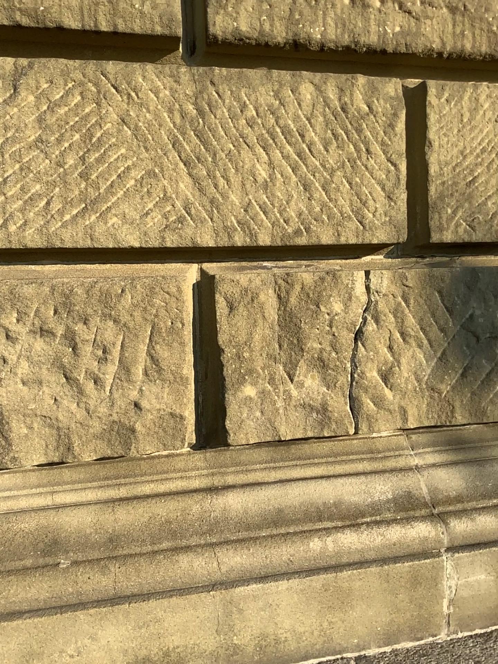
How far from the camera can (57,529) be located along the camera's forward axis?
132 centimetres

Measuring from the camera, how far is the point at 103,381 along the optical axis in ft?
4.36

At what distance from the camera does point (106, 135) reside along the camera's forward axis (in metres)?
1.31

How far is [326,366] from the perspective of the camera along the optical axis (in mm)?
1455

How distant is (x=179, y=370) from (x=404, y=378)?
616mm

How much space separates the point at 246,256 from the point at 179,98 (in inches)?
17.2

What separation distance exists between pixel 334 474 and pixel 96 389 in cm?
69

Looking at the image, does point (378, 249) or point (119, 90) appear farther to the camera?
point (378, 249)

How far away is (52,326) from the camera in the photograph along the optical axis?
51.6 inches

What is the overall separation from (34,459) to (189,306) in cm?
52

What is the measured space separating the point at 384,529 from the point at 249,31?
131 cm

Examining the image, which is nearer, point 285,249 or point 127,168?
point 127,168

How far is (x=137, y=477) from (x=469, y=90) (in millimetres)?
1385

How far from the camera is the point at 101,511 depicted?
1359 millimetres

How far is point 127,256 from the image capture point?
1.44 metres

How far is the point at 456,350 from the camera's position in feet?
5.04

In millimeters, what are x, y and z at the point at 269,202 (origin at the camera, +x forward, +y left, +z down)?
(1408, -56, -313)

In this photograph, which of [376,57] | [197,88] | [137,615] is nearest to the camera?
[137,615]

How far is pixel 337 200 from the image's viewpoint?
56.9 inches

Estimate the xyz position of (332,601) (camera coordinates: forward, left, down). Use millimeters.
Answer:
(1368, -209, 688)

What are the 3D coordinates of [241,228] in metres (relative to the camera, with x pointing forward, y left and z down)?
(1.39, 0.02, -0.24)

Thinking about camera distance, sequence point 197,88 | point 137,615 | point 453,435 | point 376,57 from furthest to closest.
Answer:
point 453,435 → point 376,57 → point 197,88 → point 137,615
